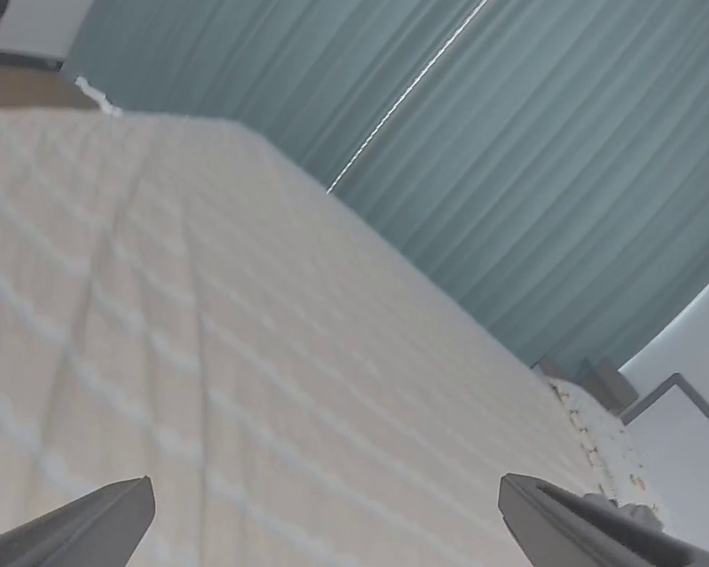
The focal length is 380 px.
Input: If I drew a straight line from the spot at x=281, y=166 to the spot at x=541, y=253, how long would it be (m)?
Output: 1.194 meters.
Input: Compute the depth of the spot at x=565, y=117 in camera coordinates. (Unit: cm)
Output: 141.8 centimeters.
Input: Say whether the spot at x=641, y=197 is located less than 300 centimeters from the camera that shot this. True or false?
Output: True.
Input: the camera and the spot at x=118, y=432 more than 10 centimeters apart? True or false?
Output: True.
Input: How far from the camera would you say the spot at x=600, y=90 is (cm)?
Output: 135.3 centimeters.
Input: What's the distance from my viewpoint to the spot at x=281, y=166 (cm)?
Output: 114.6 centimeters.
